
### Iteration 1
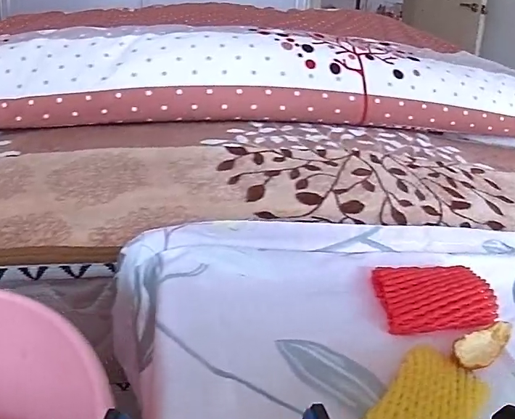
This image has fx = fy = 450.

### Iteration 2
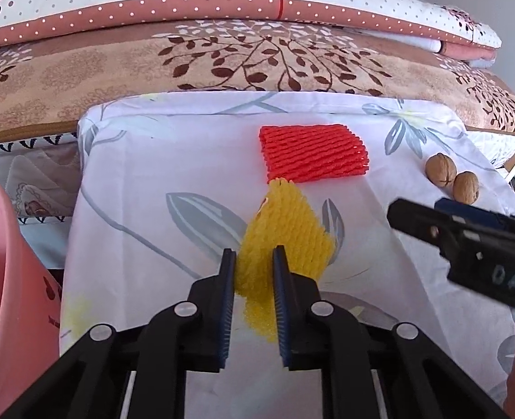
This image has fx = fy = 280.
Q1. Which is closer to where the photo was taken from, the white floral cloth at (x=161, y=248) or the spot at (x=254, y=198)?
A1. white floral cloth at (x=161, y=248)

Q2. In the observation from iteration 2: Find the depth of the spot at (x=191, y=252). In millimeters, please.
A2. 179

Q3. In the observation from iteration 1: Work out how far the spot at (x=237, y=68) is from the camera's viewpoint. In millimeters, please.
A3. 568

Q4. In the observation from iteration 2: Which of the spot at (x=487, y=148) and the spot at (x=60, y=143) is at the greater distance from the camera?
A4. spot at (x=487, y=148)

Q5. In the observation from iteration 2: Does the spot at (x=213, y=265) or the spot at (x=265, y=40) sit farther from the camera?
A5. spot at (x=265, y=40)

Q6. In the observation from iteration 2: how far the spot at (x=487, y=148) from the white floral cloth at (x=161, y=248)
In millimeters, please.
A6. 775

